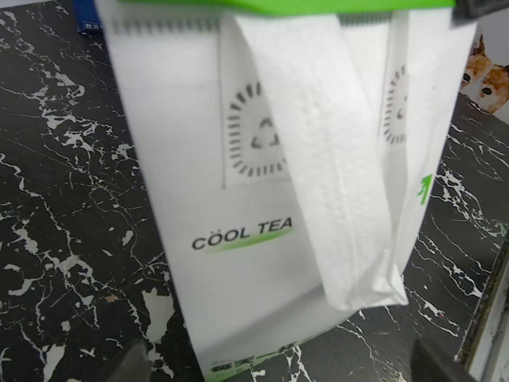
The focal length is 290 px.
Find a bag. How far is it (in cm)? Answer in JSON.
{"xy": [288, 130], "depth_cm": 7.7}
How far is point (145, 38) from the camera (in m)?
0.06
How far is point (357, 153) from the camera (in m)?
0.09
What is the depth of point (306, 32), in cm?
6.9
